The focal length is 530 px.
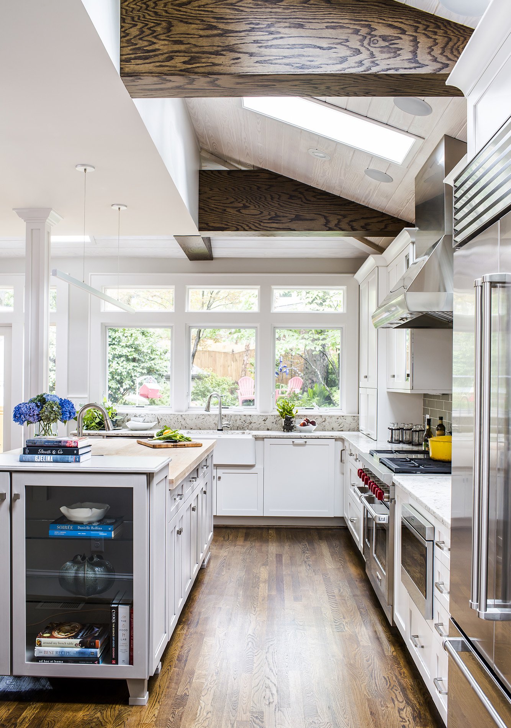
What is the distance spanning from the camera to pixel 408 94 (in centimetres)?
212

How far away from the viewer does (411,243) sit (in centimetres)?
358

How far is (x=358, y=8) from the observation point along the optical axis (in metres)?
2.00

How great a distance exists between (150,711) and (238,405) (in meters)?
3.70

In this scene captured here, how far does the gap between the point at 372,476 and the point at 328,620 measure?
946mm

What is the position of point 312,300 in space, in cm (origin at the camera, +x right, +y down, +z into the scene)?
(62, -69, 579)

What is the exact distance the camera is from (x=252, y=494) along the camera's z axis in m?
5.11

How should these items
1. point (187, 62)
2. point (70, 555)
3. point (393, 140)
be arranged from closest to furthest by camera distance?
point (187, 62), point (70, 555), point (393, 140)

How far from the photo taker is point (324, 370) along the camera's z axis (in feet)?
19.0

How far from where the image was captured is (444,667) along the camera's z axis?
6.59 ft

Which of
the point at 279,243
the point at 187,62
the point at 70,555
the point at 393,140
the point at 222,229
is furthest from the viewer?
the point at 279,243

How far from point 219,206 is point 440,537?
2.94m

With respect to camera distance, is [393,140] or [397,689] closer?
[397,689]

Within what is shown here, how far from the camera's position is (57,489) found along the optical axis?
2.35 meters

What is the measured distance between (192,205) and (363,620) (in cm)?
298

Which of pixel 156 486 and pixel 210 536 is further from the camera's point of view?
pixel 210 536

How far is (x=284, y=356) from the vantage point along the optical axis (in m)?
5.79

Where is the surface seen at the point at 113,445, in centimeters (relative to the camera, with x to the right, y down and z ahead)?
(-97, 56, 357)

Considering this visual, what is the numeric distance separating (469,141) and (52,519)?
7.35 ft

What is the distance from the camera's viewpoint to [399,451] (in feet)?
12.3

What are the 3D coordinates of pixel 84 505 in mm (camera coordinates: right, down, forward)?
(-770, 635, 2363)

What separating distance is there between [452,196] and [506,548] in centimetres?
207
